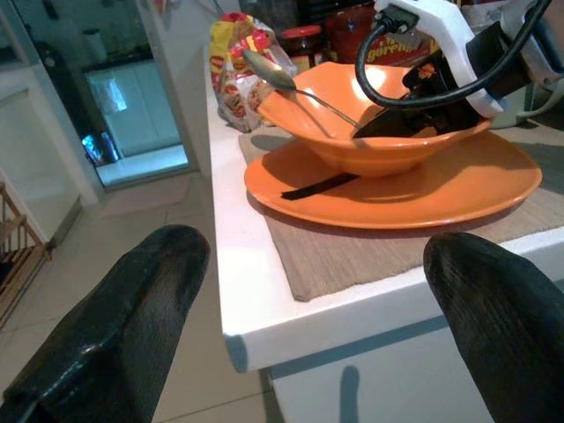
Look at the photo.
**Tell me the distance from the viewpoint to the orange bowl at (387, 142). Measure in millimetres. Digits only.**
234

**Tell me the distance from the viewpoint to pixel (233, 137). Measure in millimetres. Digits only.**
478

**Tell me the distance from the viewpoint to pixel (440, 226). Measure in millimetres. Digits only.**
235

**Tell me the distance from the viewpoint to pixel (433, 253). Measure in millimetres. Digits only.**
97

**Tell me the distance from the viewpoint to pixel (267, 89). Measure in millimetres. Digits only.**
472

